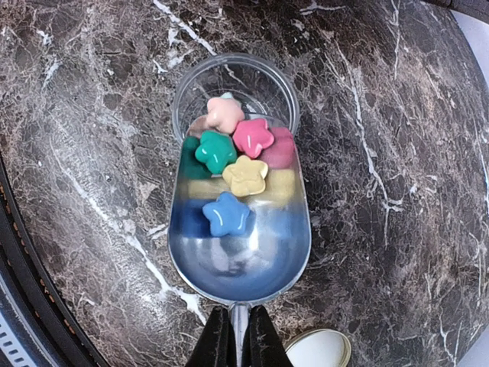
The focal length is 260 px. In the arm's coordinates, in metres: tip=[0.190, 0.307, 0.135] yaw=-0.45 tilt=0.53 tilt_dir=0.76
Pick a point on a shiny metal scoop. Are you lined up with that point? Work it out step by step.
Shiny metal scoop: pixel (252, 261)
Going straight down, the gripper lands at: (238, 316)
Gap right in the picture ≈ 0.009 m
Gap up in the picture ≈ 0.021 m
Picture right, in the arm's axes = (cos(yaw), sin(yaw)) = (cos(-0.45), sin(-0.45)) = (0.900, -0.435)
Picture up, in the arm's axes = (-sin(yaw), cos(yaw)) = (0.435, 0.900)
Move = gap right · picture right + gap up · picture up = 0.009 · (0.900, -0.435) + 0.021 · (0.435, 0.900) = (0.017, 0.015) m
Target = tip + move = (0.190, 0.307) + (0.017, 0.015) = (0.207, 0.322) m
Distance to move = √(0.017² + 0.015²) = 0.023 m
Lined up (within 0.02 m)? 0.023 ≥ 0.02, so no
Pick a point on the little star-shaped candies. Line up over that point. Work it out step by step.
Little star-shaped candies: pixel (238, 164)
Going straight down, the gripper lands at: (238, 316)
Gap right in the picture ≈ 0.007 m
Gap up in the picture ≈ 0.063 m
Picture right, in the arm's axes = (cos(yaw), sin(yaw)) = (cos(-0.45), sin(-0.45)) = (0.900, -0.435)
Picture up, in the arm's axes = (-sin(yaw), cos(yaw)) = (0.435, 0.900)
Move = gap right · picture right + gap up · picture up = 0.007 · (0.900, -0.435) + 0.063 · (0.435, 0.900) = (0.034, 0.054) m
Target = tip + move = (0.190, 0.307) + (0.034, 0.054) = (0.224, 0.361) m
Distance to move = √(0.034² + 0.054²) = 0.064 m
Lined up to begin with (within 0.02 m)? 0.064 ≥ 0.02, so no
